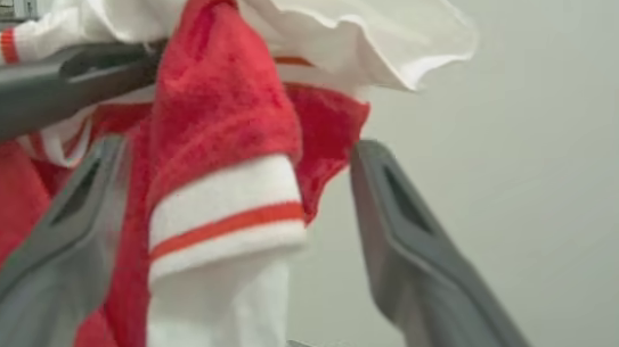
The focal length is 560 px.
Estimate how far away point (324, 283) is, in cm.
73.1
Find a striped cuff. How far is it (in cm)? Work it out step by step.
Position in the image: (231, 217)
Endpoints: (209, 175), (230, 257)
Size in the image = sqrt((230 - 209)^2 + (257 - 175)^2) = 85 px
Physical size ≈ 1.4 cm
Depth = focal length * physical size / size in the image = 560 * 1.4 / 85 = 9.2 cm
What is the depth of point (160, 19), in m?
0.114
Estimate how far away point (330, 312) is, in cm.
74.0
